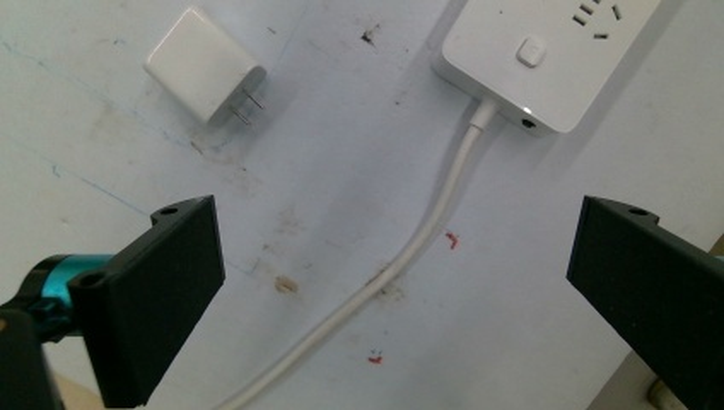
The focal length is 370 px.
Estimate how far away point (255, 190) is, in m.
0.237
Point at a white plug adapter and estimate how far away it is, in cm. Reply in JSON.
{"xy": [200, 64], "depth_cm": 20.5}
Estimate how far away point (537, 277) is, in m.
0.242
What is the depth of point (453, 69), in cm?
20.3
